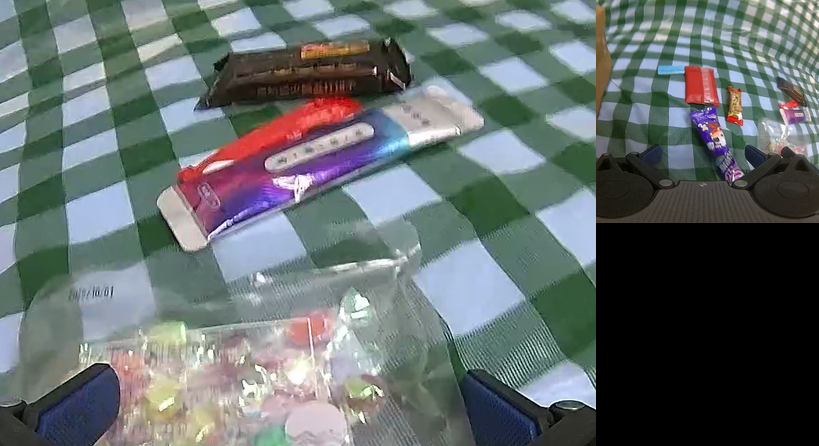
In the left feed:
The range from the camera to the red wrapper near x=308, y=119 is 26.4 cm.
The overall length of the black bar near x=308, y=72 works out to 11.4 cm.
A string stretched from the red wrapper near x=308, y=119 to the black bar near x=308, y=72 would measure 3.6 cm.
